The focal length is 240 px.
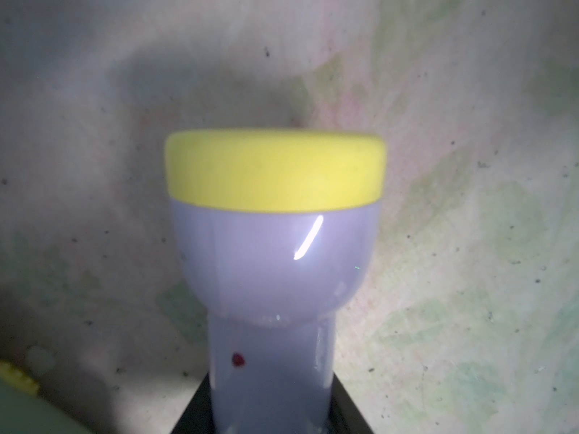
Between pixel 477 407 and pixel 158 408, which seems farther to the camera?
pixel 477 407

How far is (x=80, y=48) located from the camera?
0.060 m

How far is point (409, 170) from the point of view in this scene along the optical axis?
9.1cm

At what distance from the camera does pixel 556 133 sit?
0.103m

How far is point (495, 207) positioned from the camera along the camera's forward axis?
10.5 cm

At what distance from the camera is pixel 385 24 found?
77mm

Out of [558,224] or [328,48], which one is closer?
[328,48]

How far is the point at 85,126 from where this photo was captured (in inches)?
2.49

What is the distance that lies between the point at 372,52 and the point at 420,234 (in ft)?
0.205

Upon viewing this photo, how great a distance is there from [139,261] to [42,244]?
2.7cm

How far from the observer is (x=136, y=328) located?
0.079 m

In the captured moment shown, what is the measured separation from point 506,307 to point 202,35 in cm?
16.1

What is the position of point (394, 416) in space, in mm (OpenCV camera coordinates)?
(53, 96, 123)

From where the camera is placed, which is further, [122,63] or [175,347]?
[175,347]

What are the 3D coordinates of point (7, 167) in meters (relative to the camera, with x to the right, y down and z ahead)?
(-0.076, -0.013, 0.060)

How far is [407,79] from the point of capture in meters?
0.083

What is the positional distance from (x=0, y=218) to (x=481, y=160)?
0.157 metres
